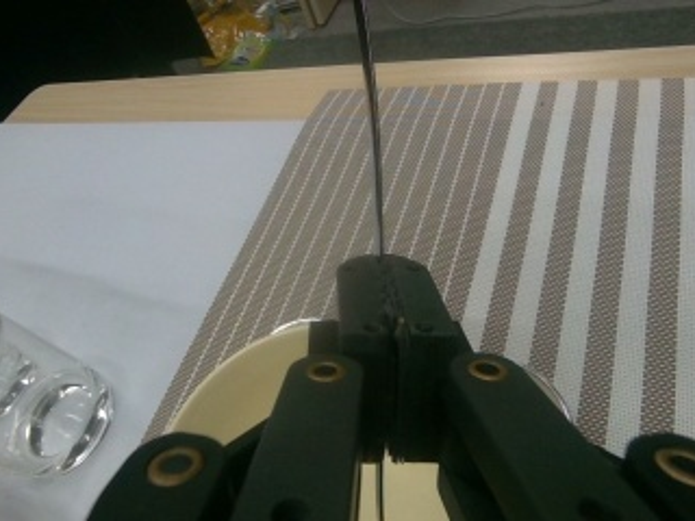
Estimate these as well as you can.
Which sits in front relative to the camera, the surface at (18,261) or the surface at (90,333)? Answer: The surface at (90,333)
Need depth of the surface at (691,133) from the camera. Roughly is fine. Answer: Approx. 26 centimetres
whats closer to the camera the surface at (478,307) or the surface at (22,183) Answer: The surface at (478,307)
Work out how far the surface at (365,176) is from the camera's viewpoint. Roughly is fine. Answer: Approx. 31 centimetres
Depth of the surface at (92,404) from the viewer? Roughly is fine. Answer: Approx. 26 centimetres
